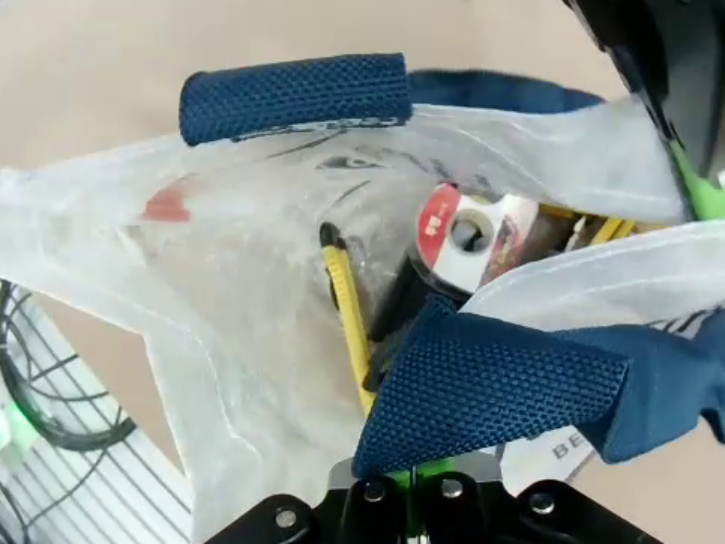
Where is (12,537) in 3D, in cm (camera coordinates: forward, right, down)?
(79.8, -66.7, 49.3)

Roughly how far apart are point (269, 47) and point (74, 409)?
2.300ft

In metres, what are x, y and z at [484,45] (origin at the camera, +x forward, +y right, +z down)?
(0.395, 0.094, -0.177)

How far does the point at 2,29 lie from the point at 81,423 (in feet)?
2.023

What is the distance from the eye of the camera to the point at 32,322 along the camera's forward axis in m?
0.882

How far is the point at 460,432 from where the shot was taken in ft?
0.375

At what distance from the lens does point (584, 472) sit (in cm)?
33.8

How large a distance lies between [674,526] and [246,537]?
14.40 inches

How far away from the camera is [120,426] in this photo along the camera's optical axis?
783mm

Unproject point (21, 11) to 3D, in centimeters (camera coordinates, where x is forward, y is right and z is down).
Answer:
(48.3, -38.3, -29.8)

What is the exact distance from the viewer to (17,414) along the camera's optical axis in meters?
0.825

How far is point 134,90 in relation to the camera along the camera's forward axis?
43.3 cm

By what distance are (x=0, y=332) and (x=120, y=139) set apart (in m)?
0.701

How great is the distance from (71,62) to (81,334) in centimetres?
26.5

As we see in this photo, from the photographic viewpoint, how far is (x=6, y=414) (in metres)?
0.818

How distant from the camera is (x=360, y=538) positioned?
0.317 feet

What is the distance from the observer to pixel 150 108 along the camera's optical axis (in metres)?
0.427
